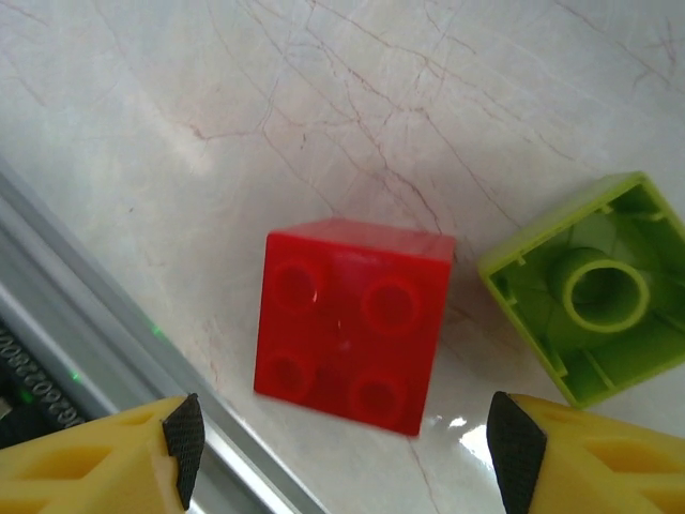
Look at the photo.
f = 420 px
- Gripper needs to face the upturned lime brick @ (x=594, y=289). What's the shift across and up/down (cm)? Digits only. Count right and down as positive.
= +5.4, -2.6
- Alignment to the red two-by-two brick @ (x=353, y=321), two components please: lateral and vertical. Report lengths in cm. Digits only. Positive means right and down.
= +0.1, -3.2
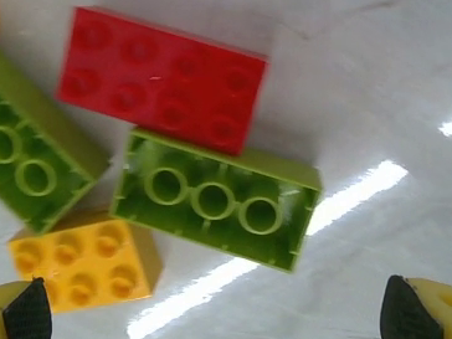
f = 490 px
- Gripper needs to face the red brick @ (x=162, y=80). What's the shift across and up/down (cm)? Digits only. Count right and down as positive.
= -1.6, -1.6
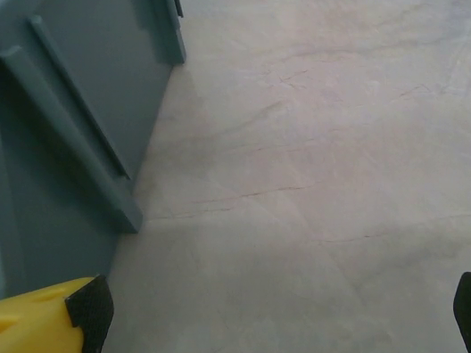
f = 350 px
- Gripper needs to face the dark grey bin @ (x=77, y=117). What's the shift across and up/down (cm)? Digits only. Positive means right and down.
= -7.2, -3.3
